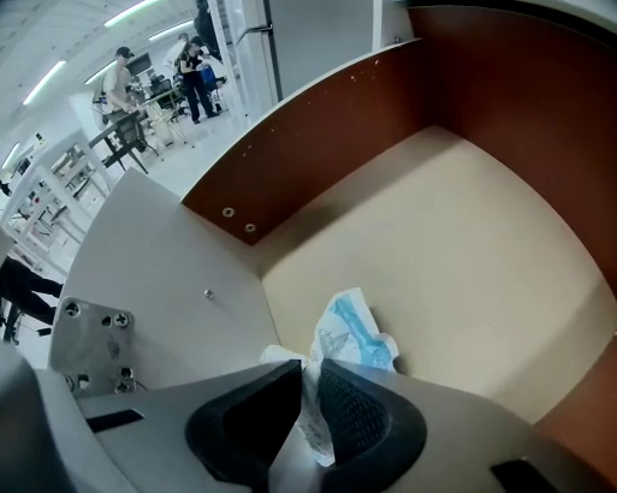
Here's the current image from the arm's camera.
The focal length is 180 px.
1. Under 0.4 m from the camera, the drawer at pixel (331, 116)?
Yes
2. Pixel (372, 167) is how far from the camera?
Approx. 0.188 m
